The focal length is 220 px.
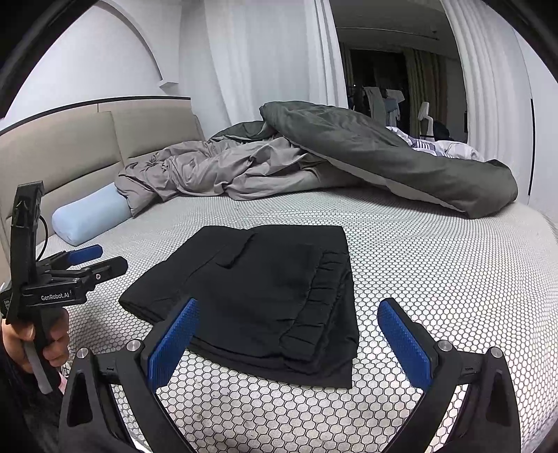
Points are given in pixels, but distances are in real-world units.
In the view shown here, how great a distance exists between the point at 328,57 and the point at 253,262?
1879 millimetres

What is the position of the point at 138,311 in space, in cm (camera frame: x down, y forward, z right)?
(11.7, 26.6, -22.7)

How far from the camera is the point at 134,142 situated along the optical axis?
1.025 m

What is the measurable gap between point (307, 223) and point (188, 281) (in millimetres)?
313

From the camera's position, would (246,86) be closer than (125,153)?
No

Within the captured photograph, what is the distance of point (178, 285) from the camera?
0.992 feet

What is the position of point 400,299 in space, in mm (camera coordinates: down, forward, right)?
(88, 261, 165)

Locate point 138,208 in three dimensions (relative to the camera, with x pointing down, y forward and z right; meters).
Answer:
(-0.115, 0.728, -0.593)

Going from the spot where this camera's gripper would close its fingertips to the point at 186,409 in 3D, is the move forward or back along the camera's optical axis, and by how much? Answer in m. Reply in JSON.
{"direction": "forward", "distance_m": 0.030}

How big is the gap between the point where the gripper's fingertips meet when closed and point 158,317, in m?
0.226

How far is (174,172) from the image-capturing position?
80.8 centimetres

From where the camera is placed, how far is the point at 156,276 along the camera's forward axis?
327mm

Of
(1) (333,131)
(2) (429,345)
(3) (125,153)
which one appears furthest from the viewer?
(3) (125,153)

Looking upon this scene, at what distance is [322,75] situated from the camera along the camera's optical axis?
55.89 inches

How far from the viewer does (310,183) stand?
0.745 metres

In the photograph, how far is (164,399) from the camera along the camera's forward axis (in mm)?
165

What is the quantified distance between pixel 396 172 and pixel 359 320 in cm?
51.4

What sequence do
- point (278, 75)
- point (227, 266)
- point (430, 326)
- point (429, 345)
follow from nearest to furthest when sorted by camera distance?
point (429, 345) < point (430, 326) < point (227, 266) < point (278, 75)

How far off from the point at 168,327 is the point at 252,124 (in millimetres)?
1218

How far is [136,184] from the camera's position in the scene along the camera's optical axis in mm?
736

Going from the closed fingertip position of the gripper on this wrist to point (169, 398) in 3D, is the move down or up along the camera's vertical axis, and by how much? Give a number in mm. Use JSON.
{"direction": "down", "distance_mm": 150}

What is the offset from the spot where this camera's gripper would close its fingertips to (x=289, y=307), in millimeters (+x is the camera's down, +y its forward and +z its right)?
(49, 121, 6)

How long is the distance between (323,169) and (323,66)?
53.84 inches

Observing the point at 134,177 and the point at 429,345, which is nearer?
the point at 429,345

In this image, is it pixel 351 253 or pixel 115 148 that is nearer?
pixel 351 253

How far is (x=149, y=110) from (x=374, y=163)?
1.473 m

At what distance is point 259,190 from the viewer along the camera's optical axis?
0.747 metres
